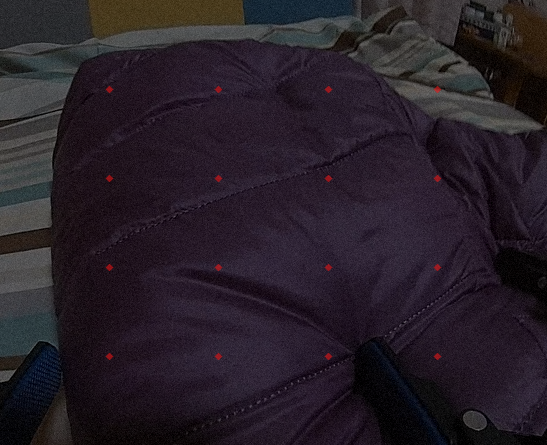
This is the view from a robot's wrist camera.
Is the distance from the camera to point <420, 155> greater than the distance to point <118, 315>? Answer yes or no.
Yes.
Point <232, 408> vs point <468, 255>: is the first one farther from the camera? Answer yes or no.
No.
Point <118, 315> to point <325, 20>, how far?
40.9 inches.
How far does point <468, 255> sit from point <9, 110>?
19.4 inches.
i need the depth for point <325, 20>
36.1 inches.
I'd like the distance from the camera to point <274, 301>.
3.9 inches.
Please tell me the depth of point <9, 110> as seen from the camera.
14.1 inches.
